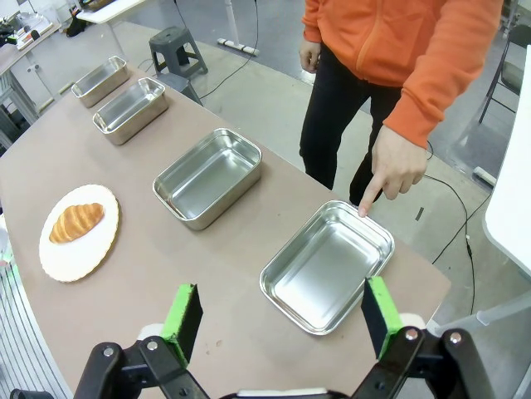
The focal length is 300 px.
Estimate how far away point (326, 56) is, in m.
0.787
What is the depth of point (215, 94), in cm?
212.7
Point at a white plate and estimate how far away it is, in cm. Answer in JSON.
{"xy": [67, 262], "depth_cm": 50.2}
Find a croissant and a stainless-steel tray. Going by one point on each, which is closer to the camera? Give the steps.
Croissant: pixel (78, 219), depth ≈ 51.3 cm
Stainless-steel tray: pixel (314, 278), depth ≈ 44.6 cm
Comparison: 44.6 < 51.3
Answer: stainless-steel tray
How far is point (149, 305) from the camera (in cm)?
45.3
